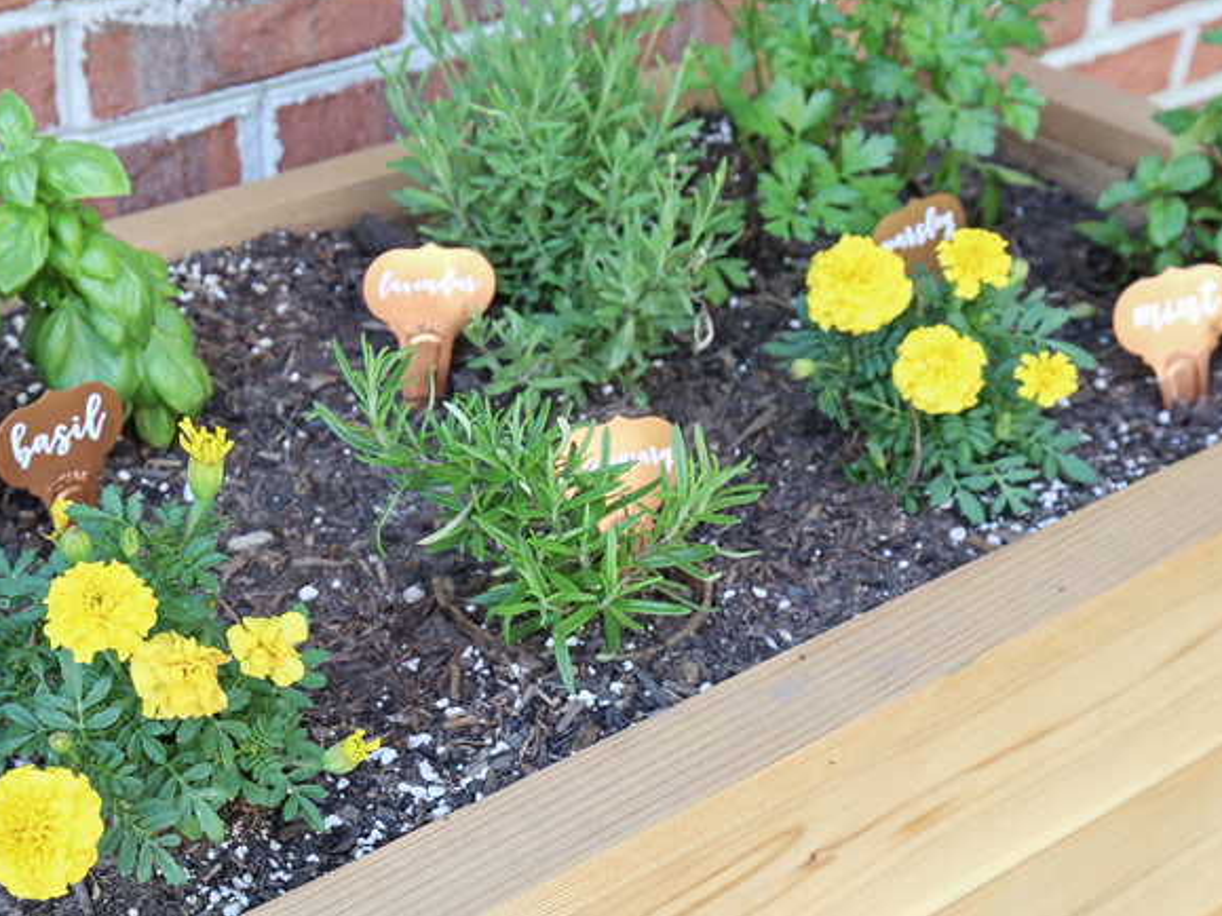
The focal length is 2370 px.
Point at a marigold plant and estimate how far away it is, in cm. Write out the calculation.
Position in the image: (131, 691)
Endpoints: (123, 872), (186, 425)
Apparent size = √((186 - 123)² + (872 - 425)²) = 451 px
Real size ≈ 17.3 cm
Depth = focal length × real size / apparent size = 2370 × 17.3 / 451 = 90.9 cm
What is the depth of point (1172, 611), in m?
1.01
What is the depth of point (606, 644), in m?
1.01
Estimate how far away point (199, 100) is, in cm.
129.6
